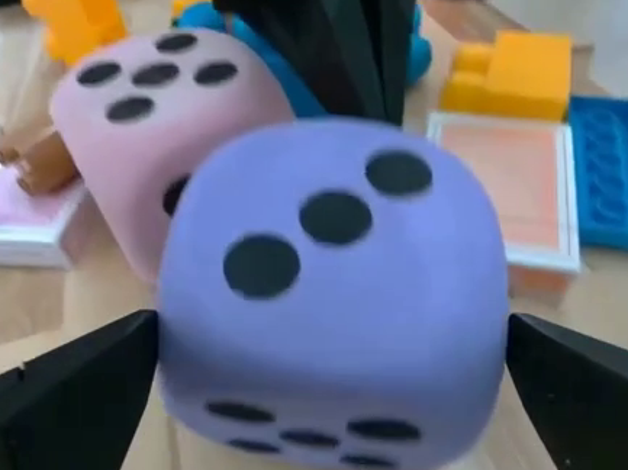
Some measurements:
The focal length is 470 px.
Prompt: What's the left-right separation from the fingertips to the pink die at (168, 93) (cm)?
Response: Left 5.3 cm.

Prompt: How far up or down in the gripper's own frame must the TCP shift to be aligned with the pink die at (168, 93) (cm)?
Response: Up 4.9 cm.

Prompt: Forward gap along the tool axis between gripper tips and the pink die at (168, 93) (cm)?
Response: 7.6 cm.

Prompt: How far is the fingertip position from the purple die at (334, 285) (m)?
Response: 0.016 m.

